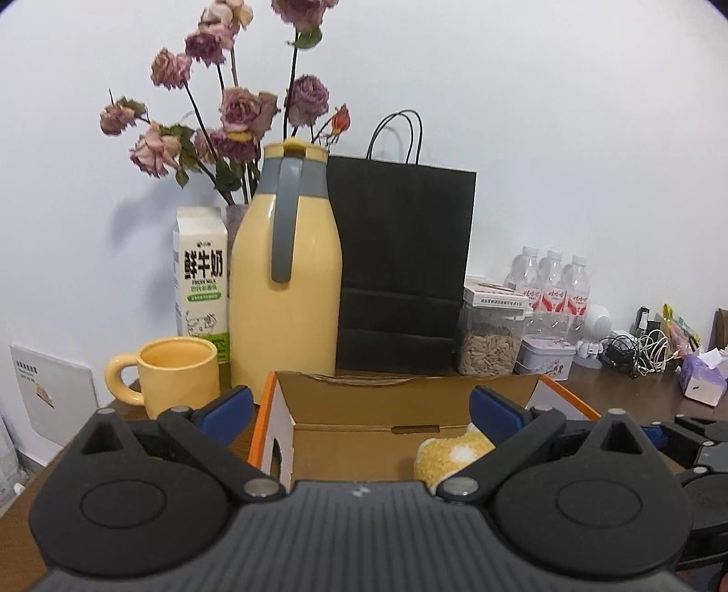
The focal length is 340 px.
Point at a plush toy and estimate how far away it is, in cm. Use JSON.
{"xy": [441, 457], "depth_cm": 24.5}
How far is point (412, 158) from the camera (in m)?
0.57
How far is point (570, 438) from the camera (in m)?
0.08
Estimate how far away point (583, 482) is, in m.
0.05
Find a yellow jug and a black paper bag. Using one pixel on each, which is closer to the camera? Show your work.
Yellow jug: at (286, 249), depth ≈ 31.8 cm
Black paper bag: at (403, 218), depth ≈ 49.0 cm
Depths: 31.8 < 49.0
Closer to the camera: yellow jug
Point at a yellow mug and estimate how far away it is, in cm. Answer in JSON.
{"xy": [178, 370], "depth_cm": 29.6}
